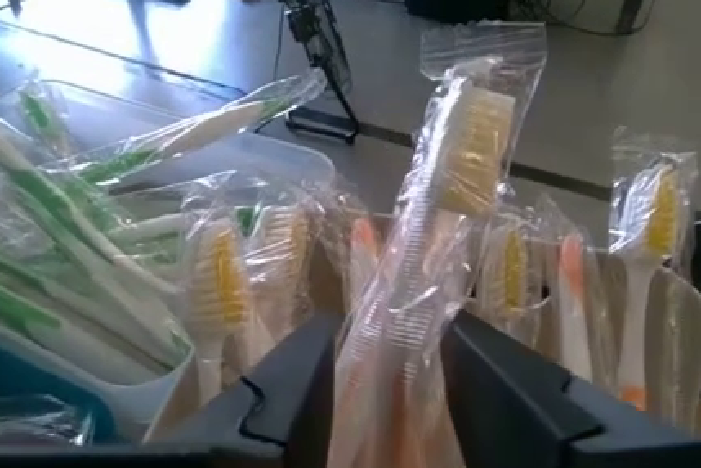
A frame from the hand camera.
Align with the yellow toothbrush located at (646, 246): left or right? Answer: Right.
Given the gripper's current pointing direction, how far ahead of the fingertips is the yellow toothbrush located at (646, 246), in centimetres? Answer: 4.1 centimetres.
